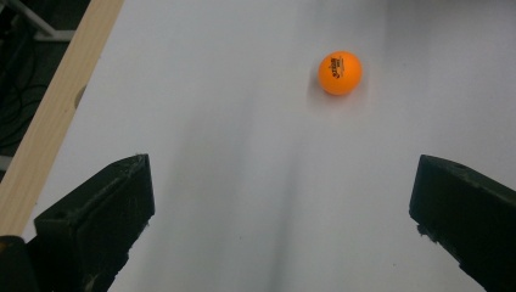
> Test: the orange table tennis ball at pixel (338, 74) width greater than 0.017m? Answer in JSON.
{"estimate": true}
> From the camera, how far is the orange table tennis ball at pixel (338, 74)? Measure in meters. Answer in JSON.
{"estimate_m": 0.237}
